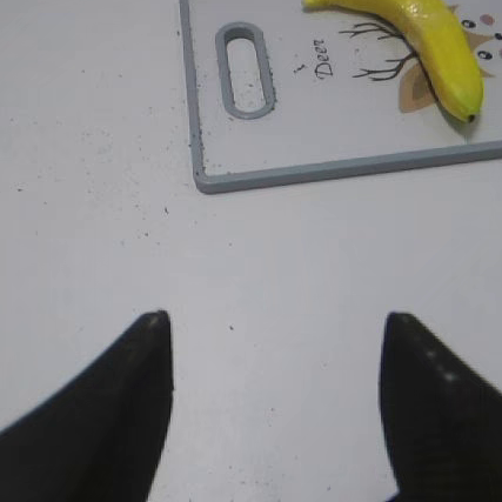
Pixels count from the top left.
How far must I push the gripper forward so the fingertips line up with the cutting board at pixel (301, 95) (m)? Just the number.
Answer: 0.342
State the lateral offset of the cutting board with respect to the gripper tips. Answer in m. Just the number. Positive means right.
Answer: 0.023
